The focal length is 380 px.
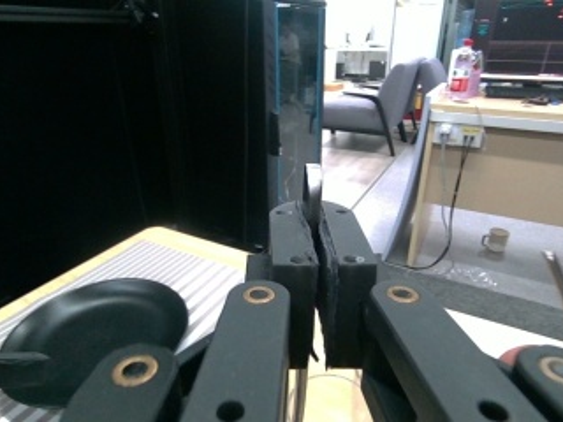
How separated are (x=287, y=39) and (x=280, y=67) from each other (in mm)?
126

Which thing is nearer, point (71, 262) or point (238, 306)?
point (238, 306)

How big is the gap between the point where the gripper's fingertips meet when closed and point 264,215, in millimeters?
1604

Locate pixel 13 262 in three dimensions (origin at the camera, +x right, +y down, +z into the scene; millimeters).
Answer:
(-822, 159, 1148)

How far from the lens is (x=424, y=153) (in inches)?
60.99

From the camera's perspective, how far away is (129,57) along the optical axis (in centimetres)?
138.4

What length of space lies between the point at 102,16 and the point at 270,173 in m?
0.825

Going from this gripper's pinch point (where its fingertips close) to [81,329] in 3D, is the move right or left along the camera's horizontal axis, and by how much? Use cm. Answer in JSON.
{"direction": "left", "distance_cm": 26.0}

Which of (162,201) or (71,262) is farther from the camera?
(162,201)

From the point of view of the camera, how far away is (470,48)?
150.0 centimetres

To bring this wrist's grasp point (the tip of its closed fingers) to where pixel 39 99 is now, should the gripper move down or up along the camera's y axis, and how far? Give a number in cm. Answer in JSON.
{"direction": "up", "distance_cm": 34.5}

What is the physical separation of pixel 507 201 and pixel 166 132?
1.380 meters

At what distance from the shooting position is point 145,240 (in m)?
0.705

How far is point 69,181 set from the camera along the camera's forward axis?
1270mm

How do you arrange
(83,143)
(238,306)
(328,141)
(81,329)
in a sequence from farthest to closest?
(328,141)
(83,143)
(81,329)
(238,306)

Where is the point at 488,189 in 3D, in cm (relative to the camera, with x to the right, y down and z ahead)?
(79.6, -8.5, 147.7)

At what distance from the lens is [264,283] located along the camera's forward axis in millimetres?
75

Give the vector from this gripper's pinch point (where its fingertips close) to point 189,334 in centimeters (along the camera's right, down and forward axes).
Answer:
(-12.4, 14.9, 36.8)

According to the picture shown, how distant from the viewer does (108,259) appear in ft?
2.108

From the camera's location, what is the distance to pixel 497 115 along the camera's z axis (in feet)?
4.501

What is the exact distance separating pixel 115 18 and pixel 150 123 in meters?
0.399

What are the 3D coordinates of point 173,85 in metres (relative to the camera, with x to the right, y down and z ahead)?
(-0.426, -0.495, 1.492)

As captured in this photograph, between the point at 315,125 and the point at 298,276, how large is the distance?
2009mm

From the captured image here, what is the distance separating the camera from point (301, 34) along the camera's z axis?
1.700 meters

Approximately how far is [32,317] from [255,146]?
3.811 ft

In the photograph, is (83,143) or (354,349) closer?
(354,349)

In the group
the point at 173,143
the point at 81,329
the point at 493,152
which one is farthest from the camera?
the point at 173,143
